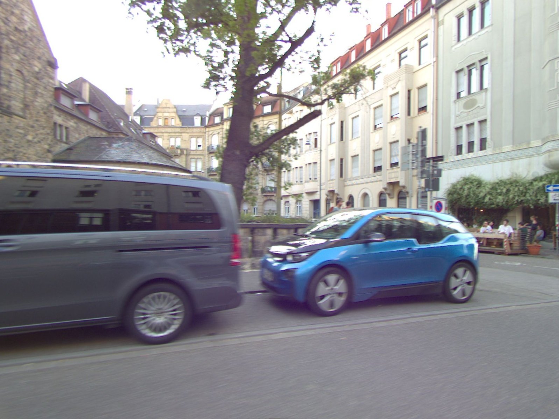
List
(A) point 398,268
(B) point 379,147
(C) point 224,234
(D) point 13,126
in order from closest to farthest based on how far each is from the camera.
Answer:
(C) point 224,234 → (A) point 398,268 → (D) point 13,126 → (B) point 379,147

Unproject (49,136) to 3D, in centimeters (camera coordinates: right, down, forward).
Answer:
(-1497, -456, 2227)

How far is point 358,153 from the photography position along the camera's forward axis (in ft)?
107

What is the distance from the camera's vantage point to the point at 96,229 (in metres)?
3.56

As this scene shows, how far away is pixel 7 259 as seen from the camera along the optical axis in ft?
10.6

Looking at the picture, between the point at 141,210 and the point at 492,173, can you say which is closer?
the point at 141,210

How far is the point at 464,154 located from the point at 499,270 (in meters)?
15.1

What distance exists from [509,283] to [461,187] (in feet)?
49.3

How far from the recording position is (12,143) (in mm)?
19345

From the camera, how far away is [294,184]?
44.3 m

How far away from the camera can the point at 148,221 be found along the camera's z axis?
3.72m

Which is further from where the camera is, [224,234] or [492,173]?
[492,173]

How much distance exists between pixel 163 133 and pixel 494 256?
56.4 meters

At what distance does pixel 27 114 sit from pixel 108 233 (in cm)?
2212

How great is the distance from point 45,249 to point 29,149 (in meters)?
21.8

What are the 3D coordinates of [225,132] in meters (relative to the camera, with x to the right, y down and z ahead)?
(-2.03, -2.78, 12.91)

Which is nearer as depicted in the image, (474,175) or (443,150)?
(474,175)

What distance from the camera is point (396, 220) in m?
6.10

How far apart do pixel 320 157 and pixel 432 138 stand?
15945 millimetres

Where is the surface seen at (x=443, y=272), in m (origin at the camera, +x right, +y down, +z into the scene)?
(2.78, 1.04, 5.85)

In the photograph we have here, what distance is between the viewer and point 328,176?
35987 mm

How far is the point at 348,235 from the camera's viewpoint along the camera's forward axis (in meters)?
5.22

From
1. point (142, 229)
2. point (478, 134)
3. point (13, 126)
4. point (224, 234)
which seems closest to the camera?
point (142, 229)
